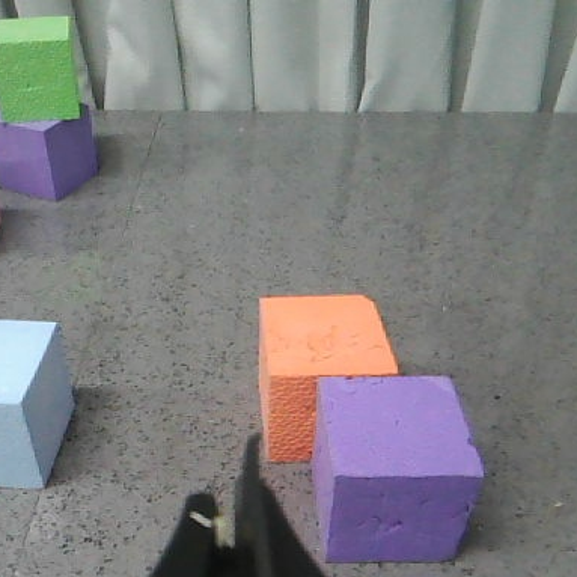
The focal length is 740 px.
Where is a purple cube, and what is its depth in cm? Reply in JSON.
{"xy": [398, 473], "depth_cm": 29.4}
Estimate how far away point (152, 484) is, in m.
0.368
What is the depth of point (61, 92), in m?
0.561
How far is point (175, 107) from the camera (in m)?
0.750
